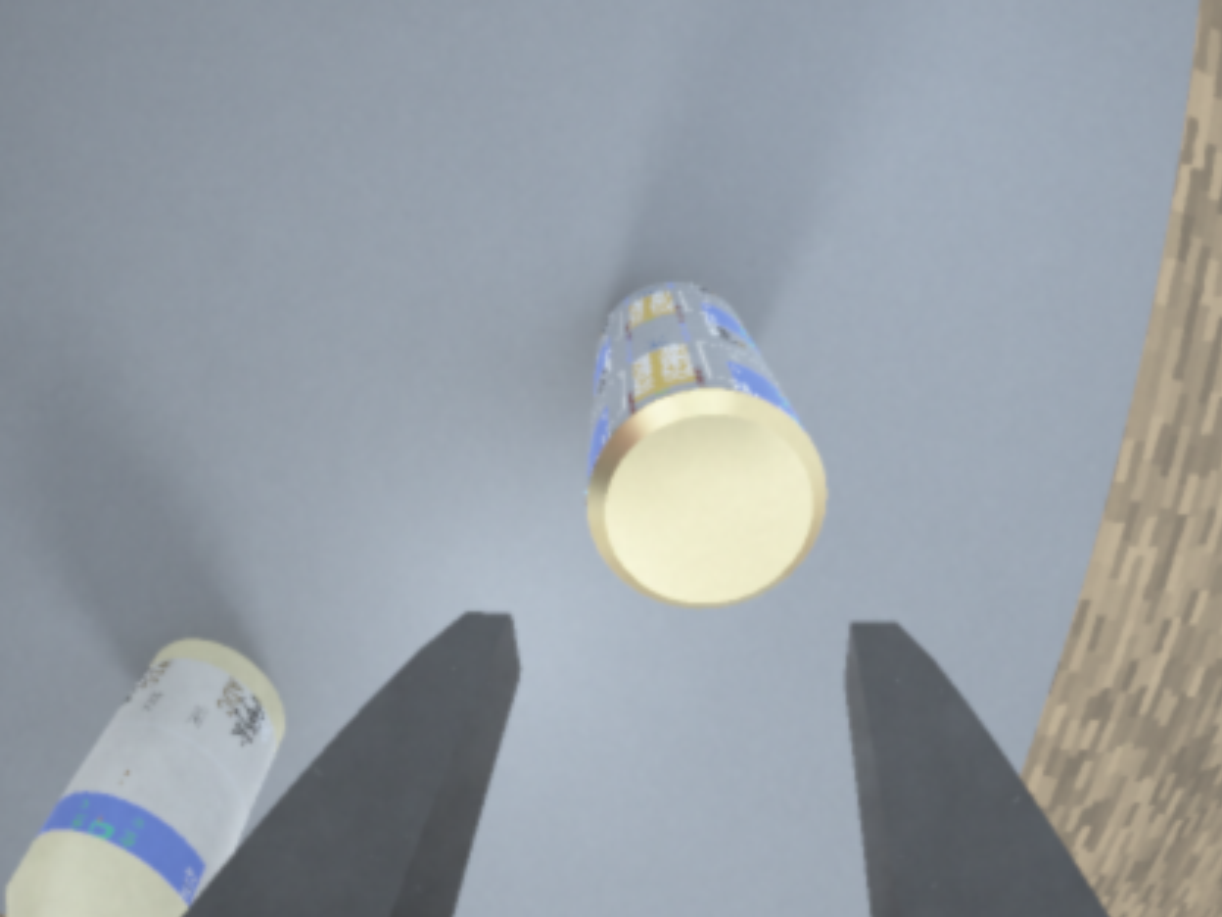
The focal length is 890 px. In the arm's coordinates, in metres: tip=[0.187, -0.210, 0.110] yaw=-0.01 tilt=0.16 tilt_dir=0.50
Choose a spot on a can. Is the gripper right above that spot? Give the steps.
Can: pixel (697, 454)
Spot straight below the gripper: (662, 518)
Error right in the image ≈ 0.007 m
Error up in the image ≈ 0.015 m
Image right, in the arm's axes = (cos(yaw), sin(yaw)) = (cos(-0.01), sin(-0.01)) = (1.000, -0.010)
Image up, in the arm's axes = (-sin(yaw), cos(yaw)) = (0.010, 1.000)
Move = error right * image right + error up * image up = 0.007 * (1.000, -0.010) + 0.015 * (0.010, 1.000) = (0.007, 0.015) m
New position = tip + move = (0.187, -0.210) + (0.007, 0.015) = (0.194, -0.195) m
Distance to move = sqrt(0.007^2 + 0.015^2) = 0.017 m
Lined up (within 0.02 m)? 0.017 < 0.02, so yes
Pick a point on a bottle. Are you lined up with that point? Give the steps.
Bottle: pixel (130, 859)
Spot straight below the gripper: (662, 518)
Error right in the image ≈ -0.180 m
Error up in the image ≈ -0.126 m
Image right, in the arm's axes = (cos(yaw), sin(yaw)) = (cos(-0.01), sin(-0.01)) = (1.000, -0.010)
Image up, in the arm's axes = (-sin(yaw), cos(yaw)) = (0.010, 1.000)
Move = error right * image right + error up * image up = -0.180 * (1.000, -0.010) + (-0.126) * (0.010, 1.000) = (-0.181, -0.124) m
New position = tip + move = (0.187, -0.210) + (-0.181, -0.124) = (0.006, -0.334) m
Distance to move = sqrt((-0.181)^2 + (-0.124)^2) = 0.219 m
Lined up (within 0.02 m)? 0.219 >= 0.02, so no
